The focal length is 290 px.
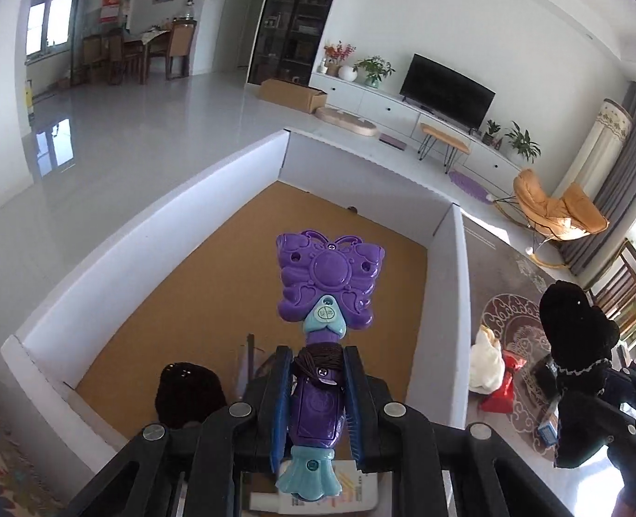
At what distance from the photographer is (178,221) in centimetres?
26.8

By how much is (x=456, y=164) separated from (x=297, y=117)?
160.5 centimetres

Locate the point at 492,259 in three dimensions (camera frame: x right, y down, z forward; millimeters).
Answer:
(371, -4, 529)

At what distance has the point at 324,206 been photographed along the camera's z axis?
466mm

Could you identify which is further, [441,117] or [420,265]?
[441,117]

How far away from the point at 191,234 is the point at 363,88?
2825 mm

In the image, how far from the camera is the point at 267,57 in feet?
8.789

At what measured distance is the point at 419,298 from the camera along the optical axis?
1.208ft

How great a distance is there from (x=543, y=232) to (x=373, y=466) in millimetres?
2231

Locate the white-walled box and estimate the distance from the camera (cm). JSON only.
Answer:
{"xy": [149, 239], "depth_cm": 23.4}

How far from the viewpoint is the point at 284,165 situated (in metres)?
0.470

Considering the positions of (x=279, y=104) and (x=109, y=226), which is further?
(x=279, y=104)

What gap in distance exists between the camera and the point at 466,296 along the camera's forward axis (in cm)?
25.3

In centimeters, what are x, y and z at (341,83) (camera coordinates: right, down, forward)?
(24.5, -180.3, 254.9)

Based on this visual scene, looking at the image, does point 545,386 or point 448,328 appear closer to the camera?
point 448,328

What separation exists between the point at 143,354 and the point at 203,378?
0.074m

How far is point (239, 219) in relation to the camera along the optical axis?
38.7cm

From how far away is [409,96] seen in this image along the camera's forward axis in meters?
2.477

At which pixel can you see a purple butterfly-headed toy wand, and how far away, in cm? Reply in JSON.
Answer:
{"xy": [327, 281], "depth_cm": 13.3}
